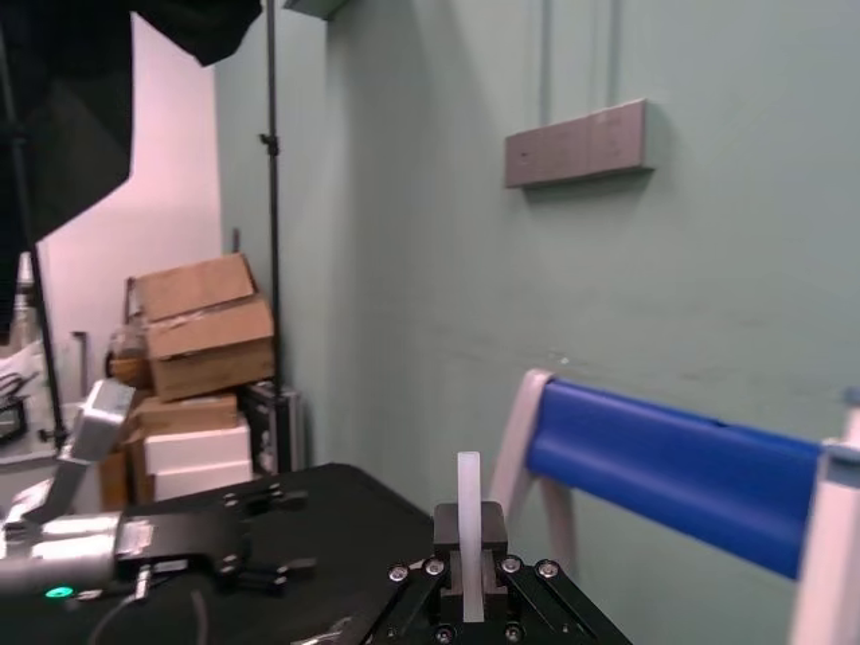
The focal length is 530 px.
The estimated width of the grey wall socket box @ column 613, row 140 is 8.6 cm.
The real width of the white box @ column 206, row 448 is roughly 11.5 cm.
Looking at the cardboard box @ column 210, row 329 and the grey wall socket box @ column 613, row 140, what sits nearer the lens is the grey wall socket box.
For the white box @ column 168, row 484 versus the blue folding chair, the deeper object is the white box.
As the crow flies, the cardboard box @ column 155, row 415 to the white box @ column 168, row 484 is 22.1 cm.
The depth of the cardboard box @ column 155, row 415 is 168.1 cm.
